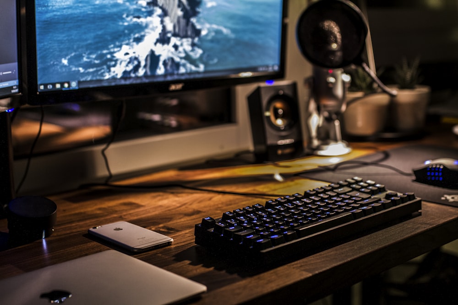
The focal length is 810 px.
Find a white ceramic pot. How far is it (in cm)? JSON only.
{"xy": [410, 109], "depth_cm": 181.6}
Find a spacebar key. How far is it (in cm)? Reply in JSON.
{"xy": [324, 224], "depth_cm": 113.0}
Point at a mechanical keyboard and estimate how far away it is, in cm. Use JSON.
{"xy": [304, 221], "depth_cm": 112.9}
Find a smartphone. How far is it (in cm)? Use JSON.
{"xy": [130, 236], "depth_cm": 115.3}
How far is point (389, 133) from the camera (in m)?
1.807
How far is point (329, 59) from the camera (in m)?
1.587
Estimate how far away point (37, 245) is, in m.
1.152
